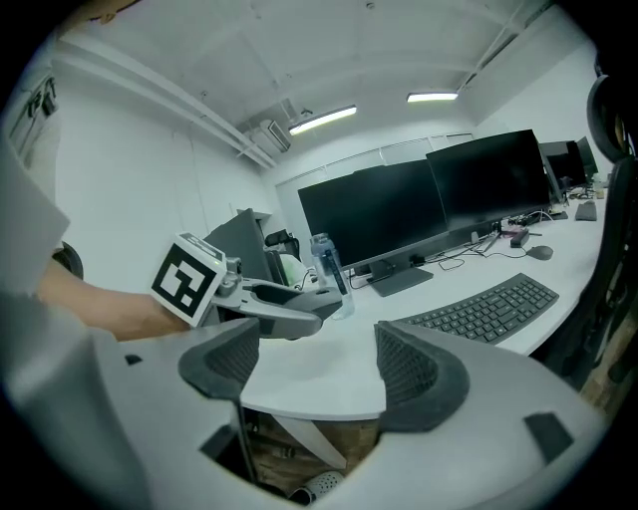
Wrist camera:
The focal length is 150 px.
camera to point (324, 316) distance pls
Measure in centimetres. 18.5
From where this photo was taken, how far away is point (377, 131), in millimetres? 2513
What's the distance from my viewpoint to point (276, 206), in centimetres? 316.4
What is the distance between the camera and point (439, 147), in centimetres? 226.8
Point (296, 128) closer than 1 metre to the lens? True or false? False
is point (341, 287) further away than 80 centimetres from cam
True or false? False
